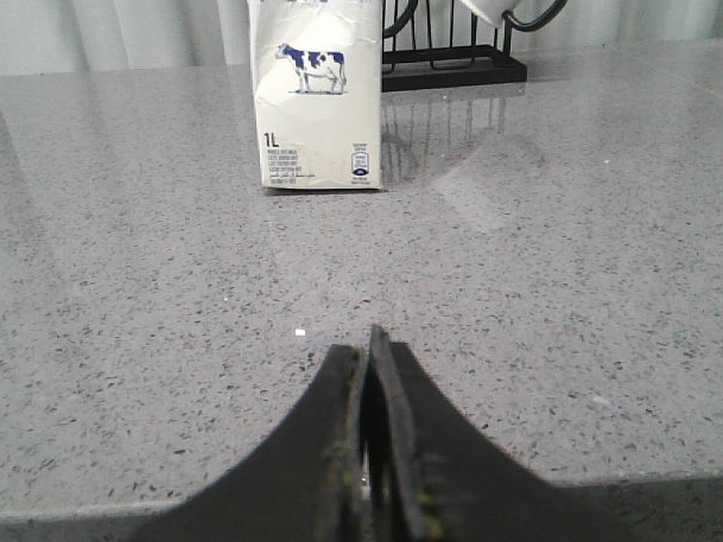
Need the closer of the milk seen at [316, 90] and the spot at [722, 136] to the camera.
milk seen at [316, 90]
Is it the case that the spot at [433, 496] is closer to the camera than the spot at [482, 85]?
Yep
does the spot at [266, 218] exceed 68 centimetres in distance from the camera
Nope
